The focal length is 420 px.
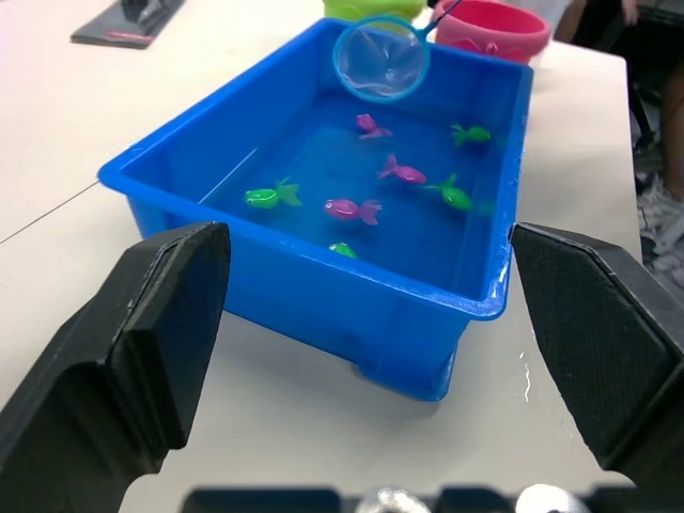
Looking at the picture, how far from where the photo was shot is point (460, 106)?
0.35 metres

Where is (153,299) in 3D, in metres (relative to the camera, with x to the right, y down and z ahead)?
(-0.028, 0.007, 0.061)

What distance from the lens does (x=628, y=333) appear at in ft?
0.20

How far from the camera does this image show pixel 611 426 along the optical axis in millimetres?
65

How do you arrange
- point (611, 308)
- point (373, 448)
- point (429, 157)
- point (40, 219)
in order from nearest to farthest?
1. point (611, 308)
2. point (373, 448)
3. point (40, 219)
4. point (429, 157)

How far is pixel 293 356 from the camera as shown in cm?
22.2

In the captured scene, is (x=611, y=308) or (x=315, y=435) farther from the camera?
(x=315, y=435)

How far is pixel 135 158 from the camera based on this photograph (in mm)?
205

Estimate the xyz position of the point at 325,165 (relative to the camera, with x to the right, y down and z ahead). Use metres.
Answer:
(-0.013, -0.068, 0.325)

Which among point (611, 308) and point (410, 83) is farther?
point (410, 83)

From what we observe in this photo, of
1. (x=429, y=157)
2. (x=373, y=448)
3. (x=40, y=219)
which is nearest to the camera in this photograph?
(x=373, y=448)

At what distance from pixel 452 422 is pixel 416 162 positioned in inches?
8.04

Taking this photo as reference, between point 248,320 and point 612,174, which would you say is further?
point 612,174

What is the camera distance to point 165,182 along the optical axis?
23.1cm

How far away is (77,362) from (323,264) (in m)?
0.12

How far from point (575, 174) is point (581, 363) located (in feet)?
1.21

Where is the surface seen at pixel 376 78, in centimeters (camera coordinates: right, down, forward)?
(2.7, -13.8, 33.1)

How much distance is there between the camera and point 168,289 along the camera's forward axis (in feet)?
0.21

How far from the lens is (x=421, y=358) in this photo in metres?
0.19

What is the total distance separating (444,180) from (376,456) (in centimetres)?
21.3

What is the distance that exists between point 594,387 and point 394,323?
114 mm

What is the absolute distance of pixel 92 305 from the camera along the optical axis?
61 millimetres

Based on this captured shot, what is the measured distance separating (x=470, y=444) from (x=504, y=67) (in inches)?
11.13
